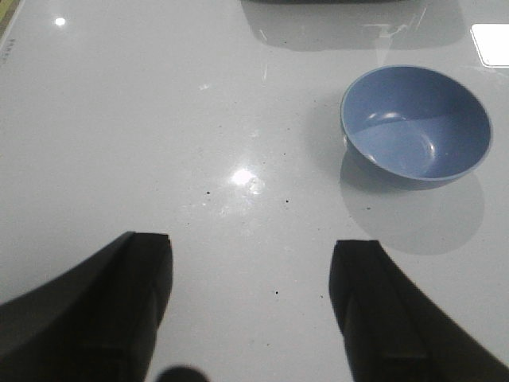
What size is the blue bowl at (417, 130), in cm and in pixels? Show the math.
Real size ≈ 13.5 cm
Edge pixels: (348, 146), (480, 104)
Size in pixels = √((480 − 348)² + (146 − 104)²) = 139 px
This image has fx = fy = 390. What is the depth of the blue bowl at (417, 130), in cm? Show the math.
Depth = focal length × real size ÷ size in pixels = 390 × 13.5 ÷ 139 = 37.9 cm
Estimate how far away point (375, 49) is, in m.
0.487
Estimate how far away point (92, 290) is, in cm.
8.3
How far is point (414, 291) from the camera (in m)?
0.089
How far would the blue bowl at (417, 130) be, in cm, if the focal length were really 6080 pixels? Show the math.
Depth = focal length × real size ÷ size in pixels = 6080 × 13.5 ÷ 139 = 590.5 cm
